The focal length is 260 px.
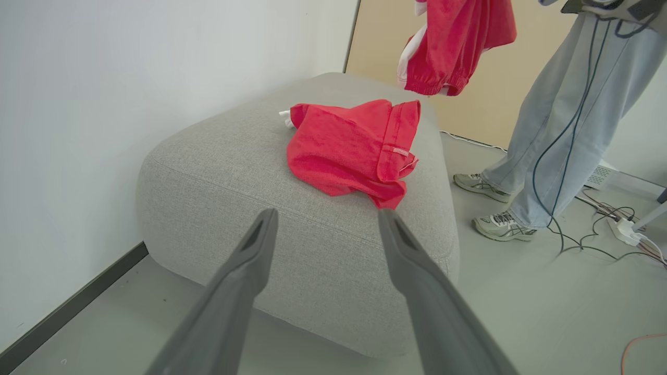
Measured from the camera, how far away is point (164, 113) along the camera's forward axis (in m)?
0.52

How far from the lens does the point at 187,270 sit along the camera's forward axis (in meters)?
0.44

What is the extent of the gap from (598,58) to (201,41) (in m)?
1.01

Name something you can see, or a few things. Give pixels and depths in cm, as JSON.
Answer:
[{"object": "beige panel", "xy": [485, 104], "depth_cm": 156.8}, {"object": "person", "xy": [562, 104], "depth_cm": 75.8}]

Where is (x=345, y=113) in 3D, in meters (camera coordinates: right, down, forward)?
(0.018, -0.095, 0.361)

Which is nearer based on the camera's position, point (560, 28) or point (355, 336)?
point (355, 336)

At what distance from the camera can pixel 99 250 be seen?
1.560ft

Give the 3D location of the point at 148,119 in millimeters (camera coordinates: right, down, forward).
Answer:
(-358, -120, 483)

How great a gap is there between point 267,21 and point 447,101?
128.1 centimetres

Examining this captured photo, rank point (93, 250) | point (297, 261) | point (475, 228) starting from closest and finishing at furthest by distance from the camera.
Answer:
point (297, 261)
point (93, 250)
point (475, 228)

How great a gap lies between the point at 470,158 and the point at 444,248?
131.5cm

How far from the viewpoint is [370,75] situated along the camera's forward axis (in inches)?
62.19

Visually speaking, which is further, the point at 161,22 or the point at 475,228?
the point at 475,228

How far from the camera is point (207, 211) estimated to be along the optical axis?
369mm

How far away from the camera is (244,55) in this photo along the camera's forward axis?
26.96 inches

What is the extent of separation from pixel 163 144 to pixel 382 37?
1430 mm

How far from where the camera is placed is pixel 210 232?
1.235ft

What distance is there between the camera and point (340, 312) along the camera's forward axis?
0.37m
